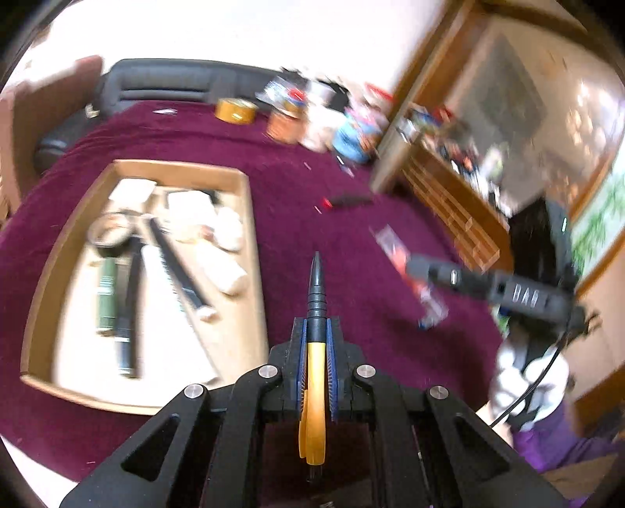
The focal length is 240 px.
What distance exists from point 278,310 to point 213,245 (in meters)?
0.10

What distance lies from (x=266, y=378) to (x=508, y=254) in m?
1.09

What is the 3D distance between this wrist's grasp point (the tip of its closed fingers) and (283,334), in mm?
99

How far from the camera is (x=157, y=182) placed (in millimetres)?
273

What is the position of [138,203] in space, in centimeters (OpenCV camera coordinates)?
(-20.3, -7.1, 21.8)

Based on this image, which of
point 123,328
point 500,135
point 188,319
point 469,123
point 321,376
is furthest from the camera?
point 469,123

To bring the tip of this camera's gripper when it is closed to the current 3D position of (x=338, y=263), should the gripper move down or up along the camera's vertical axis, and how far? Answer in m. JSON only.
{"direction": "up", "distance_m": 0.036}

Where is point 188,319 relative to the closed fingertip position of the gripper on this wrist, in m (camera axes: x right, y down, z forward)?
(-0.111, 0.015, 0.059)

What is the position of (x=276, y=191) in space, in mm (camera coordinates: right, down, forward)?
(-61, -120, 380)

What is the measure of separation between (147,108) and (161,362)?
2.273ft

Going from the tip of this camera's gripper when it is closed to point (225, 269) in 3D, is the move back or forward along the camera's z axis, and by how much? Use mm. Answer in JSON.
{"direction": "forward", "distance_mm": 80}

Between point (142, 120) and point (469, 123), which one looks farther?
point (469, 123)

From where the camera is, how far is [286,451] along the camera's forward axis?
147 mm

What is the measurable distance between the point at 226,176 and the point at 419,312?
1.103 feet

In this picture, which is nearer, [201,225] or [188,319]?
[188,319]

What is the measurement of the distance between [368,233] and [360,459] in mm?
335

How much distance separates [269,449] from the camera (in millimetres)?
144

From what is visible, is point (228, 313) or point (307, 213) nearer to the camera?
point (228, 313)

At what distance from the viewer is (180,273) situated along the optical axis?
20.0 centimetres

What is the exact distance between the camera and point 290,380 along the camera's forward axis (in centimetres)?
7.5

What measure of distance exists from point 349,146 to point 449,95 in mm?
1376

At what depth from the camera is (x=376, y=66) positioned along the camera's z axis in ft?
4.48

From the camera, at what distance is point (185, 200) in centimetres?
24.5

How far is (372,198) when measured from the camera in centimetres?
49.1

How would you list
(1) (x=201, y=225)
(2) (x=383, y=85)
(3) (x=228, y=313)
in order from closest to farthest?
(3) (x=228, y=313), (1) (x=201, y=225), (2) (x=383, y=85)

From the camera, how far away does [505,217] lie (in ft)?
2.57

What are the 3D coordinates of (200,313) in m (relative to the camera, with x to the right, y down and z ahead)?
(-0.097, 0.042, 0.188)
